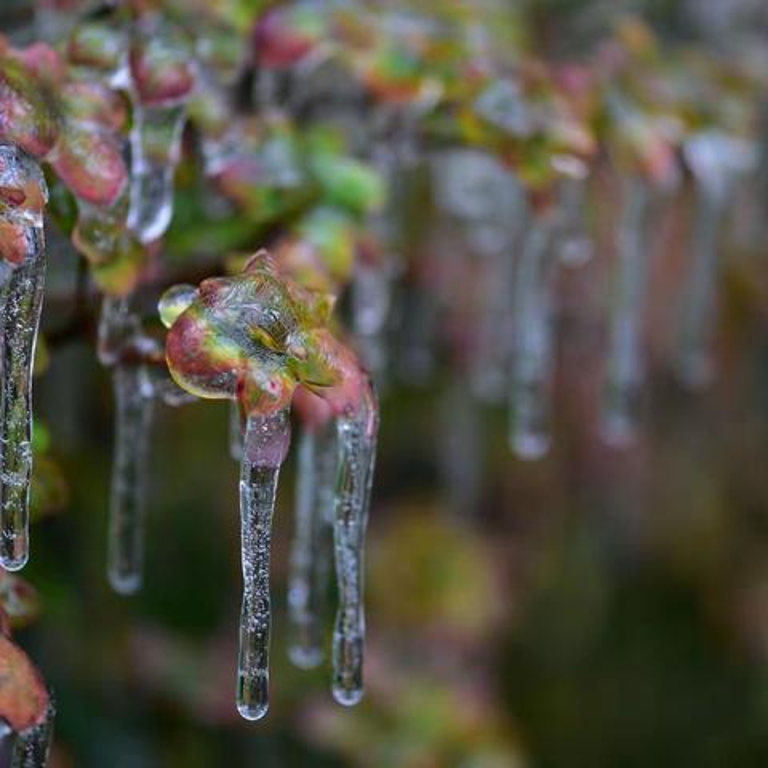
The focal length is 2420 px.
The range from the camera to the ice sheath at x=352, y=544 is 31.3 cm.
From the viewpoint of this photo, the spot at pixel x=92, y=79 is 32.5 cm away.
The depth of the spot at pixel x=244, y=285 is 28.2 cm.
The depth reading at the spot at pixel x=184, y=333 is 28.0 cm.
